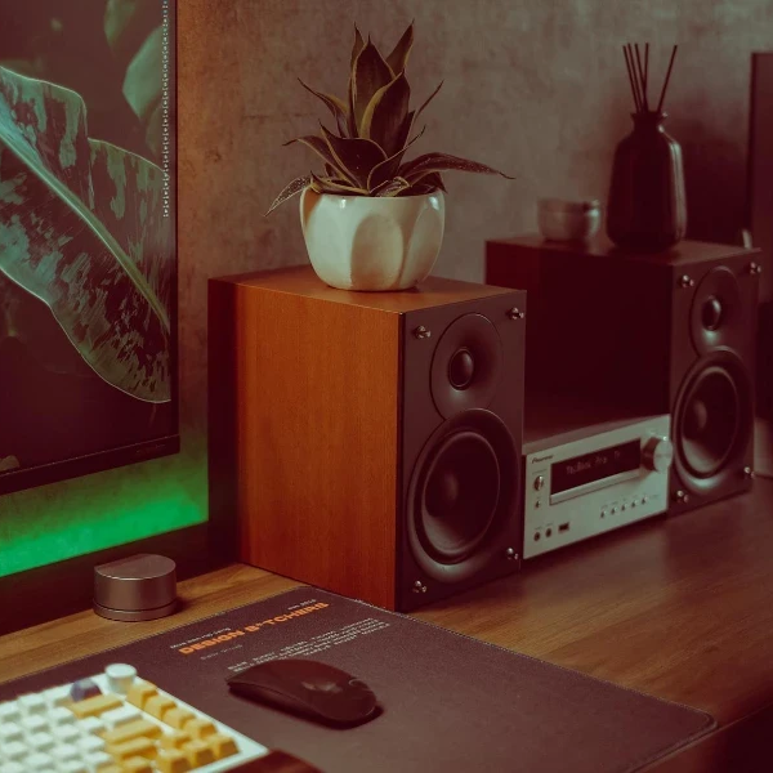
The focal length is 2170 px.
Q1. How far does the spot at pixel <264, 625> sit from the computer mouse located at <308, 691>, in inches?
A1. Roughly 6.2 in.

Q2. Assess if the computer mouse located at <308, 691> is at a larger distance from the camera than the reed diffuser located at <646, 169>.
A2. No.

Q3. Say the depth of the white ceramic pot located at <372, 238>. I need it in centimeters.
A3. Roughly 177.0 cm.

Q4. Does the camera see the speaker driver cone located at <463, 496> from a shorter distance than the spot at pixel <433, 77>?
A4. Yes.

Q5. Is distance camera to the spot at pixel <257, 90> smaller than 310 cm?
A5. Yes.

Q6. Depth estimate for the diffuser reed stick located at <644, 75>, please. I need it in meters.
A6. Roughly 2.175 m.

